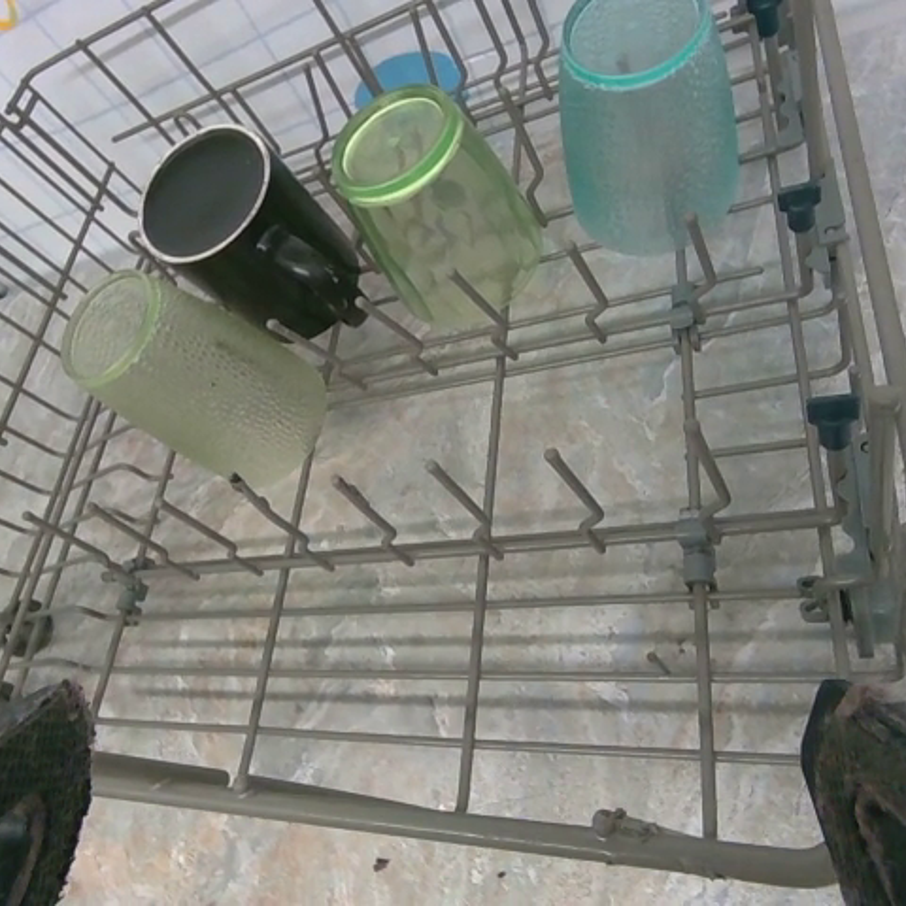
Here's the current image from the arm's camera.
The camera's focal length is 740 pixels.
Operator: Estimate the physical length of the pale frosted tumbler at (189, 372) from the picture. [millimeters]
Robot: Roughly 129 millimetres.
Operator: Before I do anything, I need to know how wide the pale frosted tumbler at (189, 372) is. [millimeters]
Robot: Around 67 millimetres, I'd say.
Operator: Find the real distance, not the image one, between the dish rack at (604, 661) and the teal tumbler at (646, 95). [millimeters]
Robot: Straight line: 220 millimetres.
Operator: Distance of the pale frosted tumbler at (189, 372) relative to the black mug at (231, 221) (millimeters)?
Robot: I get 82 millimetres.
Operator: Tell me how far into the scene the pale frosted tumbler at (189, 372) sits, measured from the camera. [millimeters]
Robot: The pale frosted tumbler at (189, 372) sits about 329 millimetres away.
